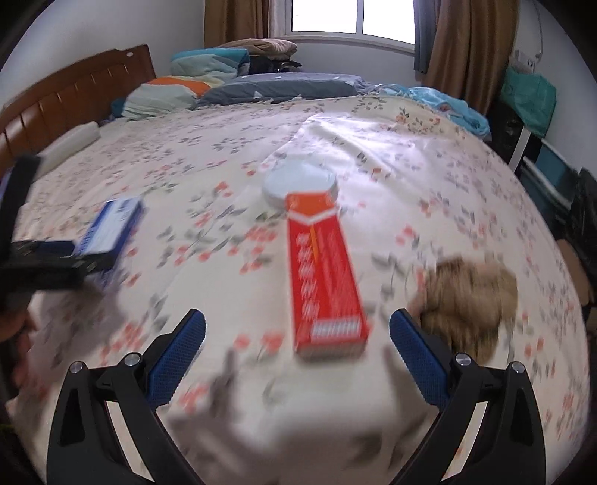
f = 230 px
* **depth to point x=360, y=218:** 22 centimeters
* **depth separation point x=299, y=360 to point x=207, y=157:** 22 centimeters
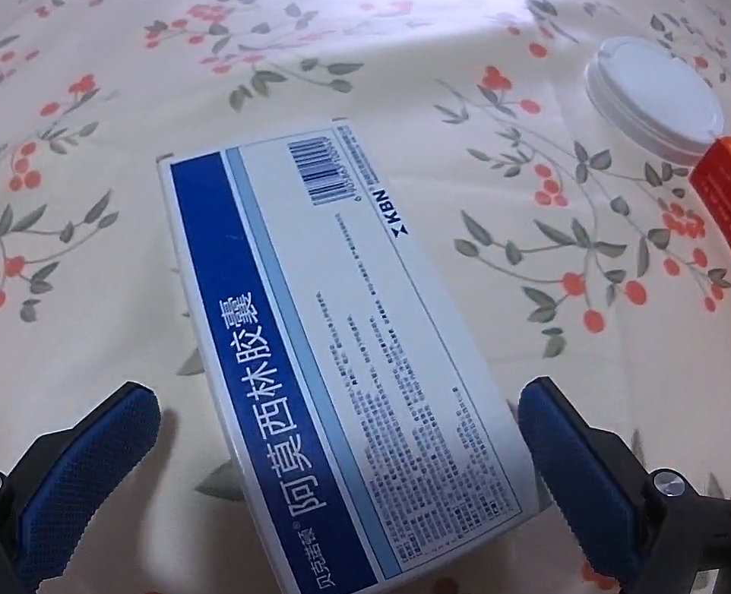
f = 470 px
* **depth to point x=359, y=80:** 19 centimeters
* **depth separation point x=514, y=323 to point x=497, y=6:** 10 centimeters
